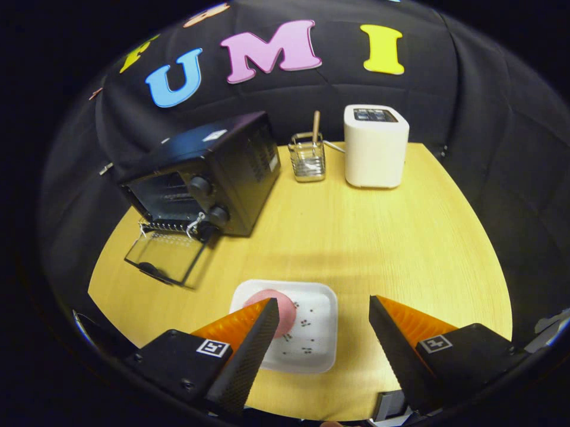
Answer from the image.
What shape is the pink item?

Round and flat-looking

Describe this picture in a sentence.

A wide-angle view shows a gripper over a light wooden table with an open black toaster oven, a white appliance, a small container and a pale dish, with colourful letters on a dark cloth behind.

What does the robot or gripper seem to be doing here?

It seems to be reaching toward a pale dish with a round pink item on it.

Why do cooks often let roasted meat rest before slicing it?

Resting helps the meat keep more of its juices when it is cut.

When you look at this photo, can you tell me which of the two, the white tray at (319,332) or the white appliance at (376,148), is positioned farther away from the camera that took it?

The white appliance, it's more distant.

